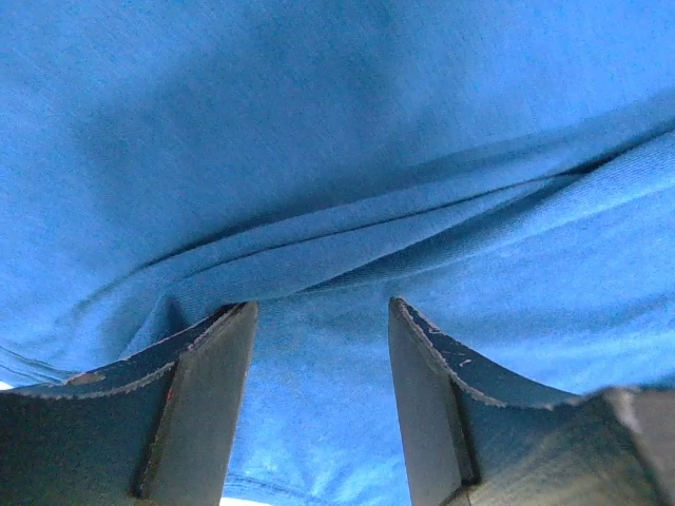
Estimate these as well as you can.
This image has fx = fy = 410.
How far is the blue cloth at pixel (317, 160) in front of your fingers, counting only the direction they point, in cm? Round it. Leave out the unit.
2

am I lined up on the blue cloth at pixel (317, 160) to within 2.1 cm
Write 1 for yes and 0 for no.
0

